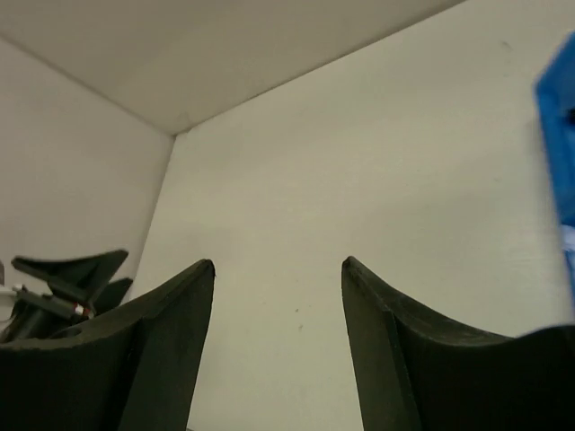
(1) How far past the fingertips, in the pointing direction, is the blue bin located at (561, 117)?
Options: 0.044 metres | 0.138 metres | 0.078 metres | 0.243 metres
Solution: 0.243 metres
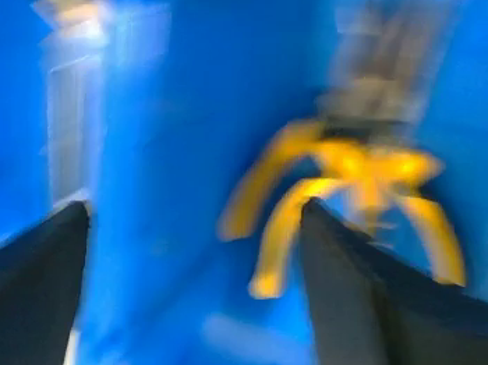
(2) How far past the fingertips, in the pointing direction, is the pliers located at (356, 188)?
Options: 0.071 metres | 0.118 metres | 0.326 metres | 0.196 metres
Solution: 0.071 metres
